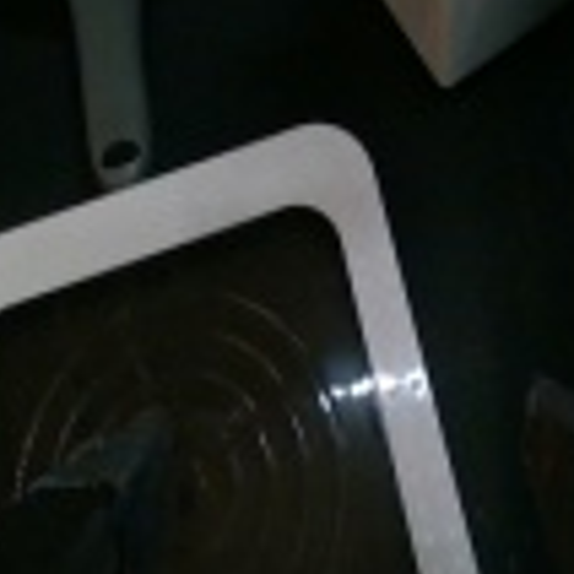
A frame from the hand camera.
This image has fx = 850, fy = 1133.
The surface at (186,105) further away than the surface at (257,197)?
Yes

Estimate the camera's range to the surface at (360,165).
About 0.246 m.

What's the camera's distance to the surface at (435,322)?
It's about 0.254 m away.

Give me the range from the camera to the surface at (116,116).
I'd estimate 0.263 m.

Would you say the surface at (495,419) lies more than 0.1 m from where the camera is?
Yes

At what distance from the camera does the surface at (111,181) appear?
It's 0.256 m away.

I'd like to know the distance between the surface at (360,165) and the surface at (495,419).
My estimate is 0.067 m.

